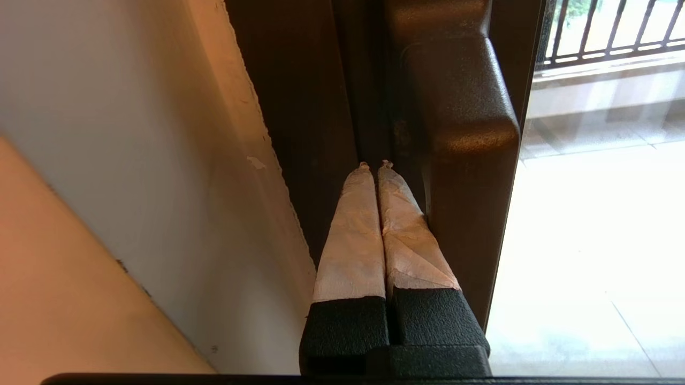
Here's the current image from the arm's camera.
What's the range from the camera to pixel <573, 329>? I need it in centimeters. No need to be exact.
110 centimeters
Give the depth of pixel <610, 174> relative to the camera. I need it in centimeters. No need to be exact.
153 centimeters
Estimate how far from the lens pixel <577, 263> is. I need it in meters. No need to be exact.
1.26 meters
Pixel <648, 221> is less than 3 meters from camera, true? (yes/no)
yes
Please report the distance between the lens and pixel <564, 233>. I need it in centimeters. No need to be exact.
136 centimeters
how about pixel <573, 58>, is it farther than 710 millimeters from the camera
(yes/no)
yes
